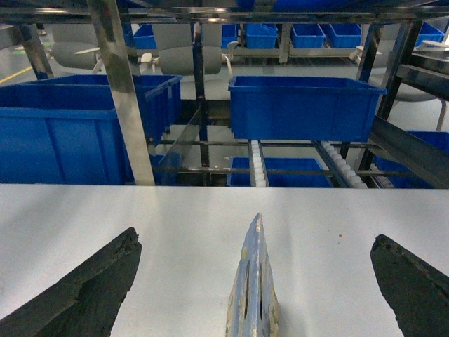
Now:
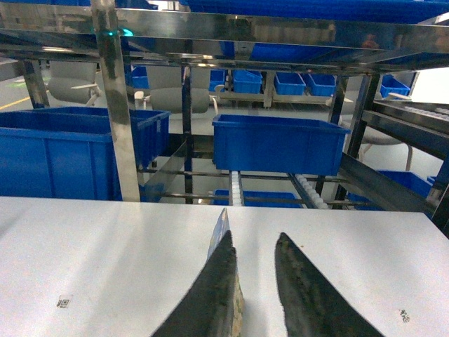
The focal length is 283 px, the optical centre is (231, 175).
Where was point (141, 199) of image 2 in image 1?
[156, 181]
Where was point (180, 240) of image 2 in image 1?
[202, 231]
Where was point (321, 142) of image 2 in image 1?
[351, 105]
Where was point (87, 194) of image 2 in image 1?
[98, 177]
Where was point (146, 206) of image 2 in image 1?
[162, 191]
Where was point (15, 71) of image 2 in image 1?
[12, 38]
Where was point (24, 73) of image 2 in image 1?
[22, 39]
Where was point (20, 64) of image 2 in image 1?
[16, 29]
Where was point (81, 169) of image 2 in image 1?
[88, 150]
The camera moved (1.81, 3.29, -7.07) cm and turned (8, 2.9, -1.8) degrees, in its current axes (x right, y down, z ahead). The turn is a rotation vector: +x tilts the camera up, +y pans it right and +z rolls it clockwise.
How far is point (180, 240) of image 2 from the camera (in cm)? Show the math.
Match in image 1: (202, 231)
Lens distortion: small
Without the rotation = (202, 231) rotated by (-8, -2.9, 1.8) degrees = (184, 273)
Parallax in y = 273 − 240 = 33 px
Pixels from centre = 273 − 175 = 98 px
Depth = (focal length × move down − pixels from centre × move ahead) ÷ parallax = (283 × 3.29 − 98 × (-7.07)) ÷ 33 = (931.07 − (-692.86)) ÷ 33 = 1623.93 ÷ 33 = 49.2 cm
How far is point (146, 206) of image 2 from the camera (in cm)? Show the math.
Match in image 1: (162, 191)
Lens distortion: small
Without the rotation = (162, 191) rotated by (-8, -2.9, 1.8) degrees = (144, 229)
Parallax in y = 229 − 206 = 23 px
Pixels from centre = 229 − 175 = 54 px
Depth = (focal length × move down − pixels from centre × move ahead) ÷ parallax = (283 × 3.29 − 54 × (-7.07)) ÷ 23 = (931.07 − (-381.78)) ÷ 23 = 1312.85 ÷ 23 = 57.1 cm
